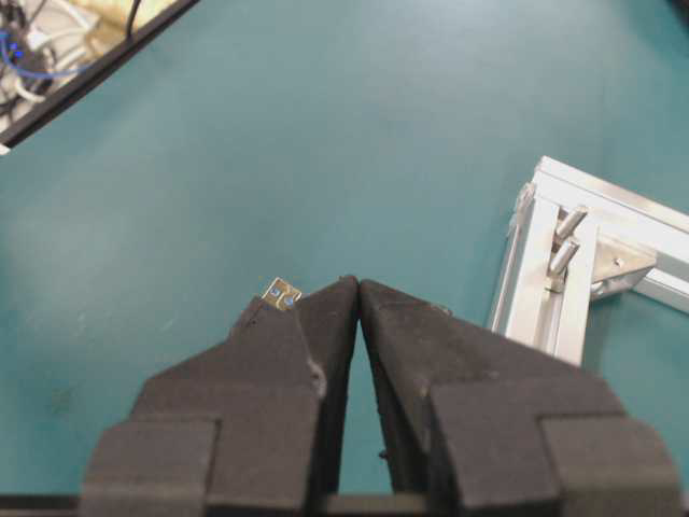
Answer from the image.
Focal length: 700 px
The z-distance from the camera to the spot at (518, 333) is 24.3cm.
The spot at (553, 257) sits 26.8cm from the camera.
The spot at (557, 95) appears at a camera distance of 38.4cm.
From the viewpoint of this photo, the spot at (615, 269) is 27.5cm away.
